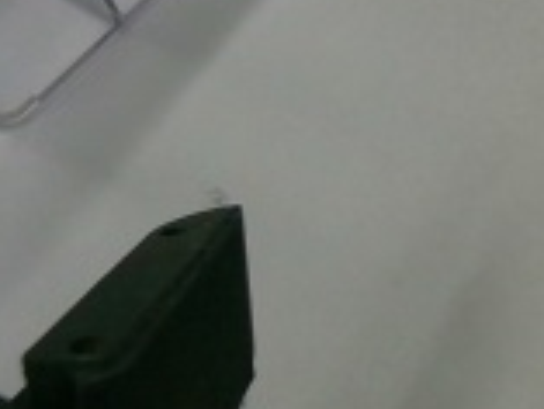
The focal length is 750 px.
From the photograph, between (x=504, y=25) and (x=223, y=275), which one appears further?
(x=504, y=25)

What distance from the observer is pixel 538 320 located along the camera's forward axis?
17.2 centimetres

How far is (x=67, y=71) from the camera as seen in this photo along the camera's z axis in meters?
0.221

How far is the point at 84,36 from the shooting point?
22.6 cm

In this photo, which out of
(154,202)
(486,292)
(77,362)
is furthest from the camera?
(154,202)

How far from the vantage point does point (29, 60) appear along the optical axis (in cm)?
22.5

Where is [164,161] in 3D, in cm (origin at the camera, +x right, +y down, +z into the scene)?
(-2.6, -1.1, 20.6)

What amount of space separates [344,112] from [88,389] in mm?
146

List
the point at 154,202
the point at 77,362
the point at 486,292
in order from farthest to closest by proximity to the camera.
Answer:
the point at 154,202 > the point at 486,292 > the point at 77,362

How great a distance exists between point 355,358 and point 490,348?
3.2 cm

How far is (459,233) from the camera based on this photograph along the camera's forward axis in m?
0.184

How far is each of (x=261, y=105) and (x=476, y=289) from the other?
0.251 ft

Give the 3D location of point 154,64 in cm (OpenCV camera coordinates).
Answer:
(-3.1, -3.9, 22.0)

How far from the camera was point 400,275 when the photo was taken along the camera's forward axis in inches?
7.19

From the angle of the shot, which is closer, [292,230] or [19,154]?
[292,230]

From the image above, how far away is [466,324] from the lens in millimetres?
175

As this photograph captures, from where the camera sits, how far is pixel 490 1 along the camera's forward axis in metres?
0.212

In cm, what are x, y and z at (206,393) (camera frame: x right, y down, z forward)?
(-0.7, 2.1, 8.7)

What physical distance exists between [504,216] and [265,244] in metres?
0.060

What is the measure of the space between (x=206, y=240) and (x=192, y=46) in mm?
141

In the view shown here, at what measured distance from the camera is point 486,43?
206mm

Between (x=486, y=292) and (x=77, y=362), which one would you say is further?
(x=486, y=292)
